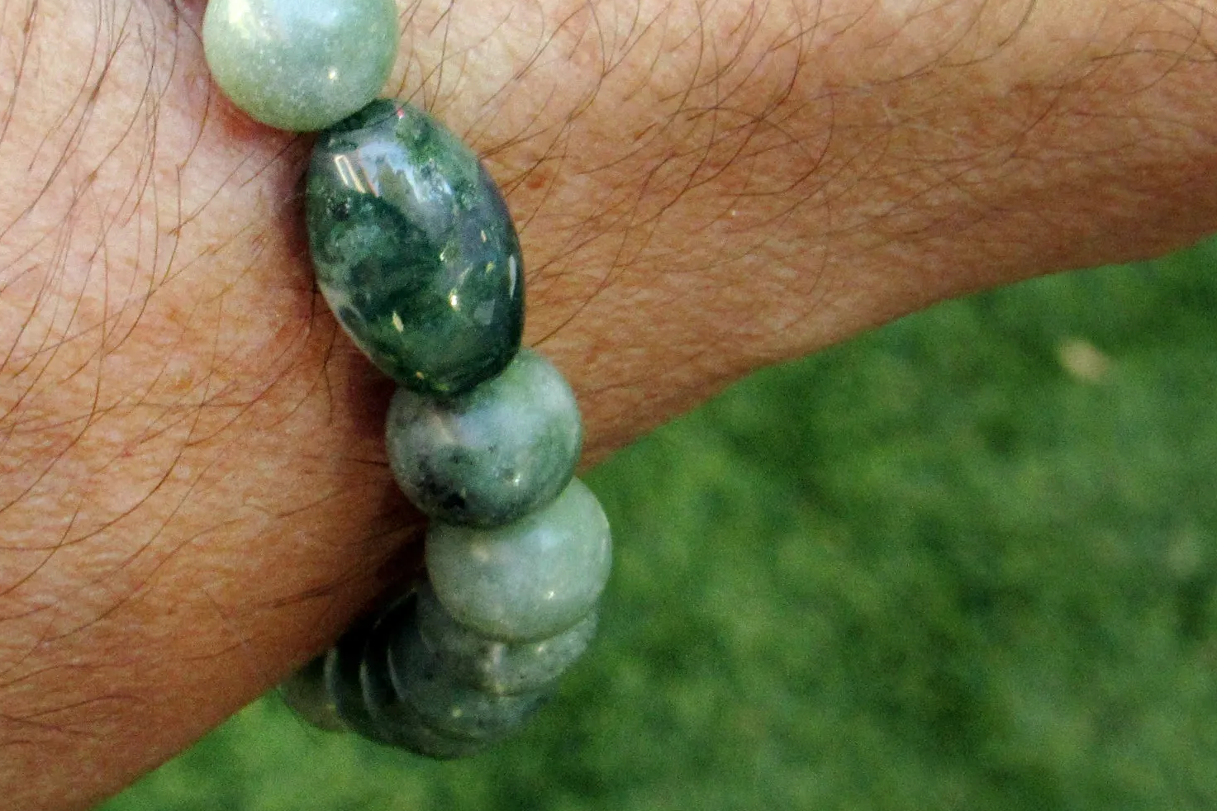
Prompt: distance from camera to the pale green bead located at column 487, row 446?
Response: 6.3 in

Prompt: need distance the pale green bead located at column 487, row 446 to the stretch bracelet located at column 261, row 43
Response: 0.9 in

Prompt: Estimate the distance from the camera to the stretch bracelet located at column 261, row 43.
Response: 6.0 in

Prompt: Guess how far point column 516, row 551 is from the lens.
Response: 6.4 in

